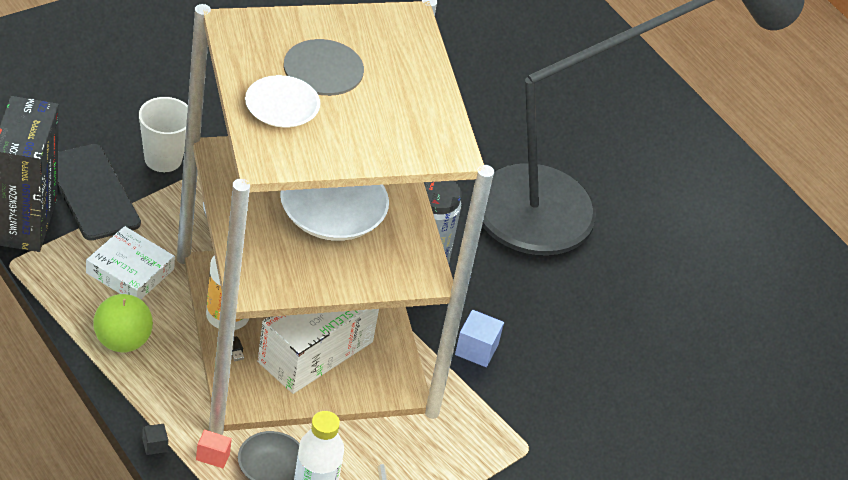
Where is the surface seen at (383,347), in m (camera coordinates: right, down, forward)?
(-0.049, 0.131, 2.518)

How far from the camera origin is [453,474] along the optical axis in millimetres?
2413

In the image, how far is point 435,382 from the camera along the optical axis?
2.420 metres

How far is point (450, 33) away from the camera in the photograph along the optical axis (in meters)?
2.965

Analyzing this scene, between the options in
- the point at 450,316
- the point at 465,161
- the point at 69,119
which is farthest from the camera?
the point at 69,119

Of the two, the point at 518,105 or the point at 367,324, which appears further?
the point at 518,105

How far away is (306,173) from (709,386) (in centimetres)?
68.7

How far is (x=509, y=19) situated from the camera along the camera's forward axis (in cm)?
300.5

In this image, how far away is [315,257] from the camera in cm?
233.3

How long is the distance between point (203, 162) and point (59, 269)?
0.268 metres

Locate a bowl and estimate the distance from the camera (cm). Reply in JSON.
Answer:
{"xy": [337, 210], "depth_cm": 238.3}

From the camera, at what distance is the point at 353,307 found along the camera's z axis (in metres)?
2.297

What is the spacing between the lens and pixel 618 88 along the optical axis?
2.932 metres

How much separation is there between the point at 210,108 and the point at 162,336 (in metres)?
0.415

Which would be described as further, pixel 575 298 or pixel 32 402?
pixel 32 402

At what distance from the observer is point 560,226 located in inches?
106.25

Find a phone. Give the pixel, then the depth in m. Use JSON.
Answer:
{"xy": [94, 193], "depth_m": 2.635}

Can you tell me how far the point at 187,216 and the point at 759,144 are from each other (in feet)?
5.503

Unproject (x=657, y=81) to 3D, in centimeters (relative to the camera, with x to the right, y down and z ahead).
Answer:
(33.5, -22.7, 295.5)
